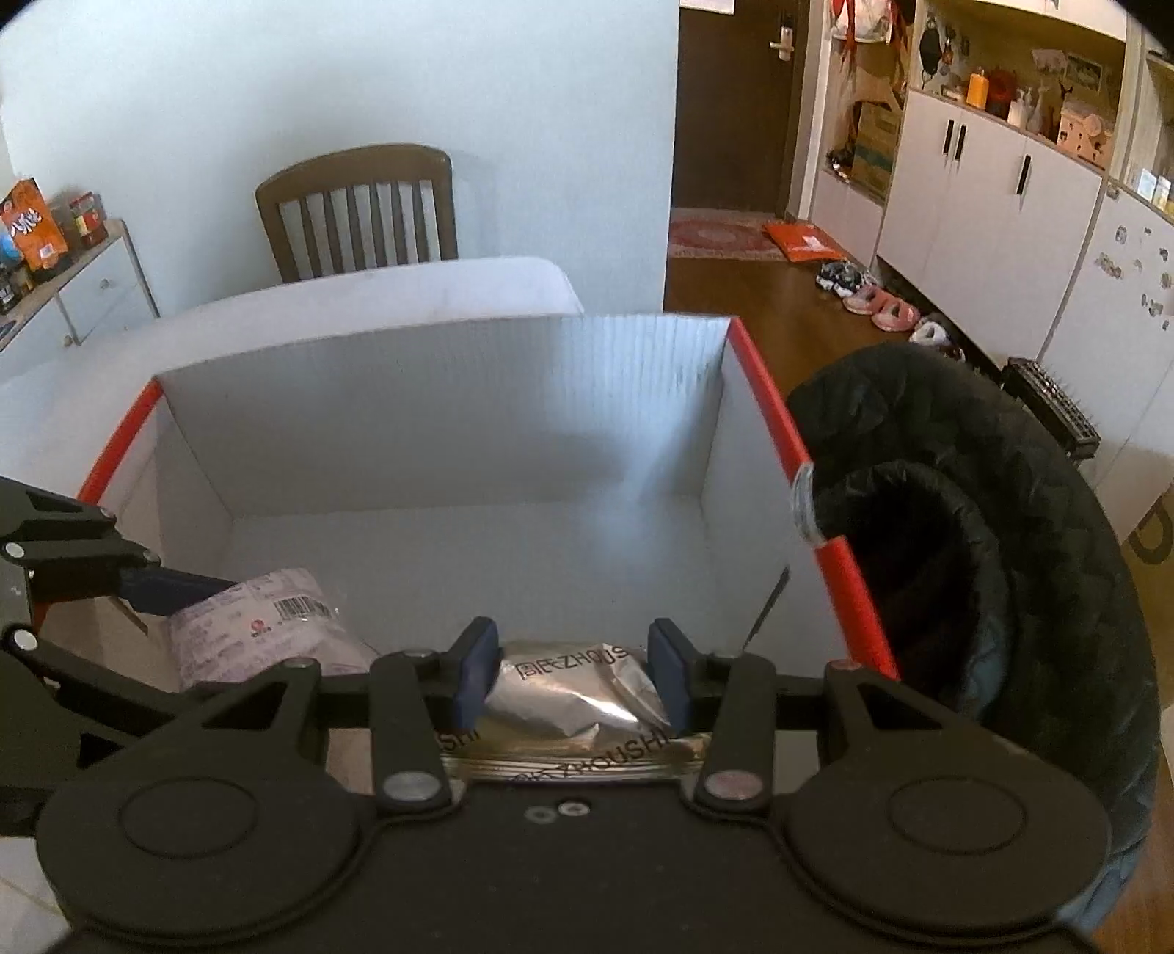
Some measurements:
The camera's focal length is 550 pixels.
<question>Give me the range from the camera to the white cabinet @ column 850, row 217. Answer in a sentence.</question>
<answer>The white cabinet @ column 850, row 217 sits about 210.0 centimeters away.</answer>
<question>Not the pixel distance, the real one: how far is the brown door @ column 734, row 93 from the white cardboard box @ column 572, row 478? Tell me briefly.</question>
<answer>About 279.0 centimeters, straight-line.</answer>
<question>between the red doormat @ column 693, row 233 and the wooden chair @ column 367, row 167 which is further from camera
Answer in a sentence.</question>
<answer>The more distant is the red doormat.</answer>
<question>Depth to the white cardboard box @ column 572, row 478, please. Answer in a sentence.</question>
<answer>I'd estimate 27.8 centimeters.</answer>
